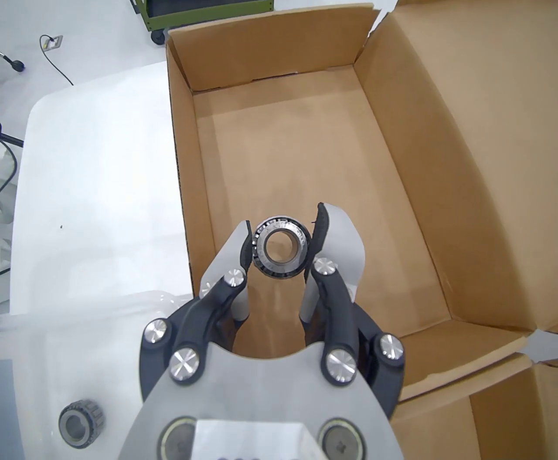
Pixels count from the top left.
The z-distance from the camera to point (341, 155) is 22 cm.
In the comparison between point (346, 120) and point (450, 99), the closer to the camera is point (450, 99).
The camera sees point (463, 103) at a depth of 15 cm.
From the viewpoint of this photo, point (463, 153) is 15 cm away.
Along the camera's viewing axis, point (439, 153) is 17 cm out.
